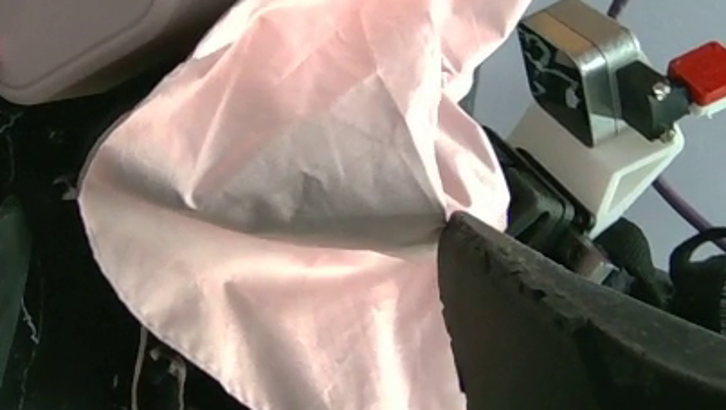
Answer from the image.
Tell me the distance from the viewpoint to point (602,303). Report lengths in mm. I'd say 106 mm.
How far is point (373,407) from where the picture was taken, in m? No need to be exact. Its depth is about 0.17 m.
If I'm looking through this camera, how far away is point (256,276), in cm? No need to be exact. Around 16 cm.
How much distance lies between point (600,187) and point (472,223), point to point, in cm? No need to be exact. Just about 16 cm.
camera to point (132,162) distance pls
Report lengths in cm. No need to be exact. Maybe 13 cm.
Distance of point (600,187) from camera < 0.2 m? No.
